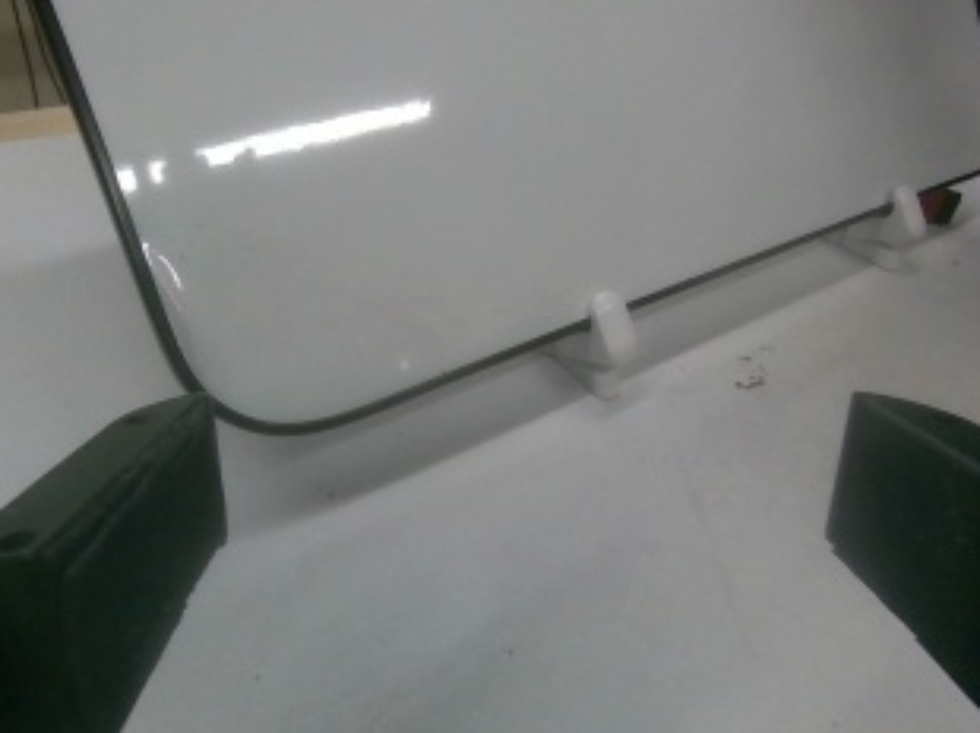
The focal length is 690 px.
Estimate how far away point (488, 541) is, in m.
0.19
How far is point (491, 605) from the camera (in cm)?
17.4
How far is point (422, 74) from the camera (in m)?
0.19
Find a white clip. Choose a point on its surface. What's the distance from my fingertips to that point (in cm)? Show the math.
Where the fingertips would meet: pixel (514, 424), depth ≈ 11.4 cm
White clip: pixel (592, 355), depth ≈ 22.1 cm
Ahead = object depth − fingertip depth = 22.1 − 11.4 = 10.7 cm
Right of the fingertips ≈ 3.5 cm
Down from the fingertips ≈ -1.5 cm
Total distance = √(ahead² + right² + down²) = √(10.7² + 3.5² + (-1.5)²) = 11.4 cm
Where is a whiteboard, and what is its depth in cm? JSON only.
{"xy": [396, 169], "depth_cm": 18.8}
